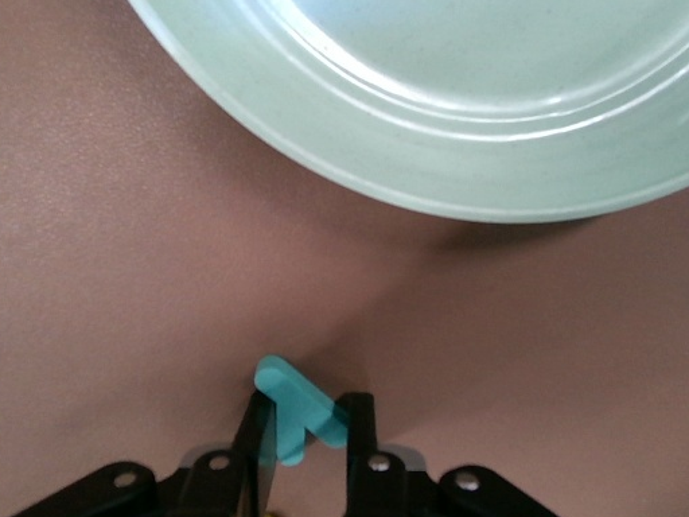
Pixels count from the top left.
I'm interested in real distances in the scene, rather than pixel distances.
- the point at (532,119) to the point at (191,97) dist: 3 inches.
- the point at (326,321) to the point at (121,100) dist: 3 inches.
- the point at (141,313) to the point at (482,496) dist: 4 inches.
